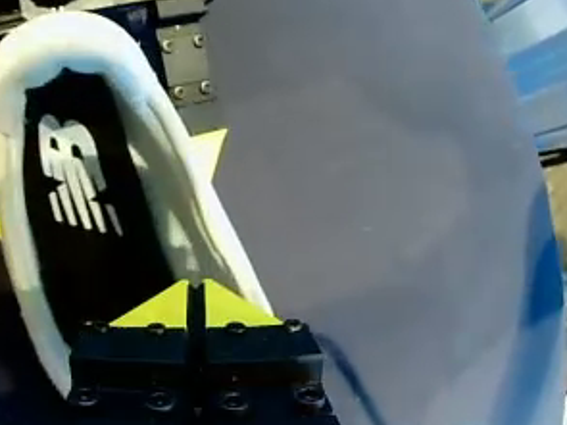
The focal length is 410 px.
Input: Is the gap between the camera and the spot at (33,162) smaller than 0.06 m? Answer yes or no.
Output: no
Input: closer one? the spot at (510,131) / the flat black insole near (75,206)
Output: It looks like the flat black insole near (75,206) is nearer.
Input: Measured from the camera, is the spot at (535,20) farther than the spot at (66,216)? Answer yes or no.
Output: yes
